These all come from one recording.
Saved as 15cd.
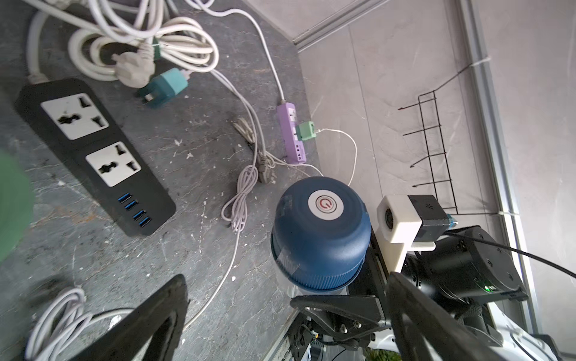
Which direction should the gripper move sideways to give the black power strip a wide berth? right
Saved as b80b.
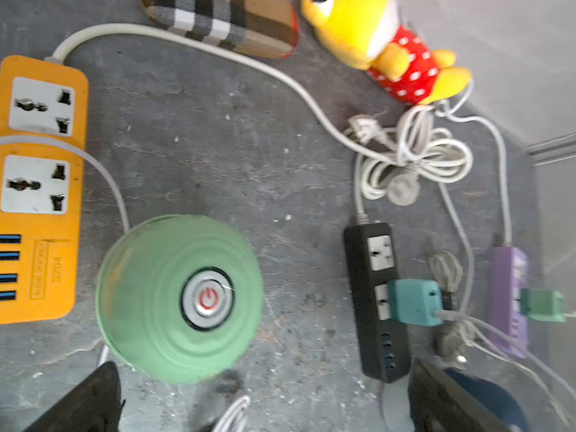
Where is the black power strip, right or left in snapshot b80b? right
